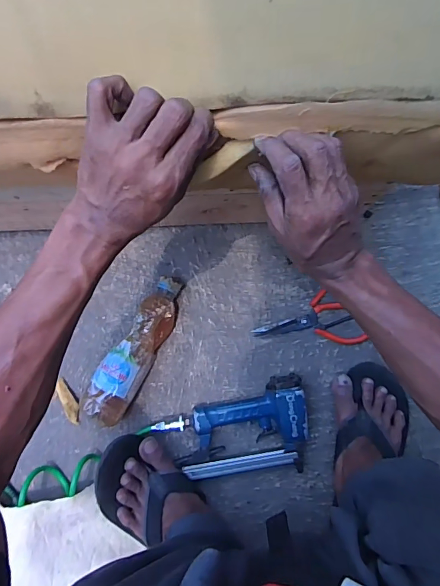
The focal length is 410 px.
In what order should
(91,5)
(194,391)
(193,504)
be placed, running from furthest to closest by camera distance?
(194,391)
(193,504)
(91,5)

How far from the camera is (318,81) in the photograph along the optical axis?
33.4 centimetres

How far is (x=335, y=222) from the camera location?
1.163 feet

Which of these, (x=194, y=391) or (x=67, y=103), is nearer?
(x=67, y=103)

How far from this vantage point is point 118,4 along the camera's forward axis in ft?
1.05

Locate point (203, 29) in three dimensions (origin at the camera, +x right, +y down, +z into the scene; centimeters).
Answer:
(-1.3, -21.0, 32.5)

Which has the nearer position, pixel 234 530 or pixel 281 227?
pixel 281 227

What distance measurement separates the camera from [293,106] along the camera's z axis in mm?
338

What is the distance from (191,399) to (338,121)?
0.46 m

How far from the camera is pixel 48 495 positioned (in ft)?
2.01

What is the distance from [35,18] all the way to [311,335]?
1.758 feet

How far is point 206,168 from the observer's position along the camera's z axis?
37.4 cm

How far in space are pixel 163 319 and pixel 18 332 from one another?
1.011ft

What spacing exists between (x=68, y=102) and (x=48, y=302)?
16.1 centimetres

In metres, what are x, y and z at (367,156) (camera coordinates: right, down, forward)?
(0.144, -0.133, 0.399)

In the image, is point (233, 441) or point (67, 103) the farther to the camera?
point (233, 441)

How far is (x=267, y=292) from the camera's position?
0.67 m

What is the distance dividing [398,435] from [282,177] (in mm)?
485

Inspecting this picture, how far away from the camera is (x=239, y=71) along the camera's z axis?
0.33 m

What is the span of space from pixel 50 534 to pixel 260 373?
369 mm

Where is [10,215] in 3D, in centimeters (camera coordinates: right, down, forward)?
(-29.6, -11.0, 58.3)

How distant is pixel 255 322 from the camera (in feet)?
2.18

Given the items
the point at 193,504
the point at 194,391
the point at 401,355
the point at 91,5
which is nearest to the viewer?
the point at 91,5
